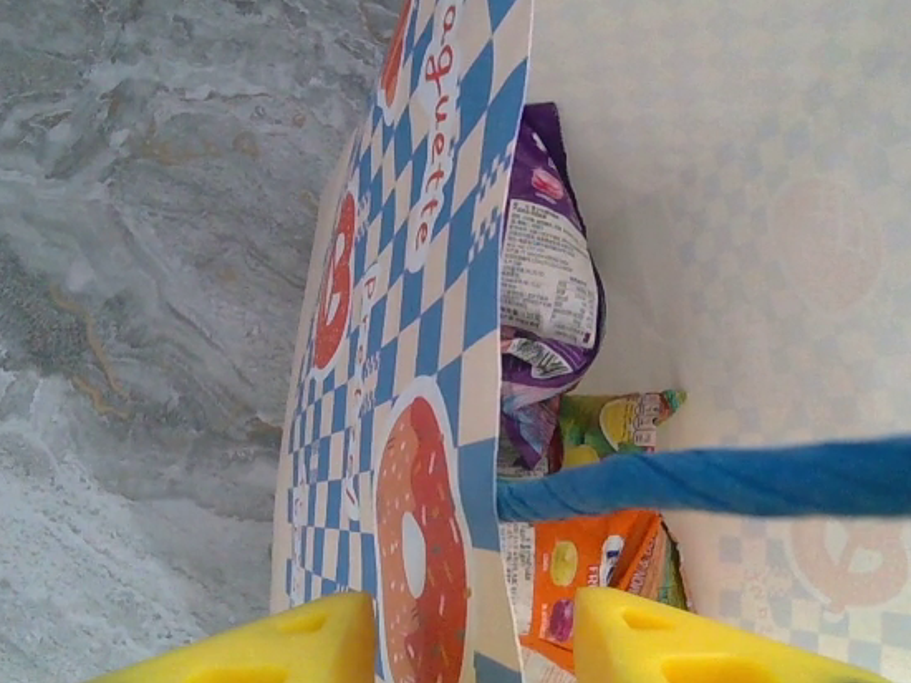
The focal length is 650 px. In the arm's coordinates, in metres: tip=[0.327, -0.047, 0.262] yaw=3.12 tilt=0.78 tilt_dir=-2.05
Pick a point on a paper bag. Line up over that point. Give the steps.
Paper bag: pixel (404, 527)
Where the gripper would land: (471, 623)
Offset right in the image ≈ -0.005 m
Offset up in the image ≈ 0.013 m
Image right, in the arm's axes = (cos(yaw), sin(yaw)) = (cos(3.12), sin(3.12)) = (-1.000, 0.022)
Image up, in the arm's axes = (-sin(yaw), cos(yaw)) = (-0.022, -1.000)
Move = offset right × image right + offset up × image up = -0.005 × (-1.000, 0.022) + 0.013 × (-0.022, -1.000) = (0.005, -0.013) m
Goal = tip + move = (0.327, -0.047) + (0.005, -0.013) = (0.332, -0.060) m
Distance to move = √(0.005² + (-0.013)²) = 0.014 m
Lined up before the move (within 0.02 m)? 0.014 < 0.02, so yes
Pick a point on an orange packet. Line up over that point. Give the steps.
Orange packet: pixel (595, 569)
Where the gripper would land: (471, 623)
Offset right in the image ≈ 0.118 m
Offset up in the image ≈ -0.002 m
Image right, in the arm's axes = (cos(yaw), sin(yaw)) = (cos(3.12), sin(3.12)) = (-1.000, 0.022)
Image up, in the arm's axes = (-sin(yaw), cos(yaw)) = (-0.022, -1.000)
Move = offset right × image right + offset up × image up = 0.118 × (-1.000, 0.022) + (-0.002) × (-0.022, -1.000) = (-0.118, 0.005) m
Goal = tip + move = (0.327, -0.047) + (-0.118, 0.005) = (0.209, -0.042) m
Distance to move = √((-0.118)² + 0.005²) = 0.118 m
Lined up before the move (within 0.02 m)? 0.118 ≥ 0.02, so no
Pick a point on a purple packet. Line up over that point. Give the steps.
Purple packet: pixel (545, 279)
Where the gripper would land: (471, 623)
Offset right in the image ≈ 0.099 m
Offset up in the image ≈ 0.122 m
Image right, in the arm's axes = (cos(yaw), sin(yaw)) = (cos(3.12), sin(3.12)) = (-1.000, 0.022)
Image up, in the arm's axes = (-sin(yaw), cos(yaw)) = (-0.022, -1.000)
Move = offset right × image right + offset up × image up = 0.099 × (-1.000, 0.022) + 0.122 × (-0.022, -1.000) = (-0.102, -0.120) m
Goal = tip + move = (0.327, -0.047) + (-0.102, -0.120) = (0.225, -0.167) m
Distance to move = √((-0.102)² + (-0.120)²) = 0.157 m
Lined up before the move (within 0.02 m)? 0.157 ≥ 0.02, so no
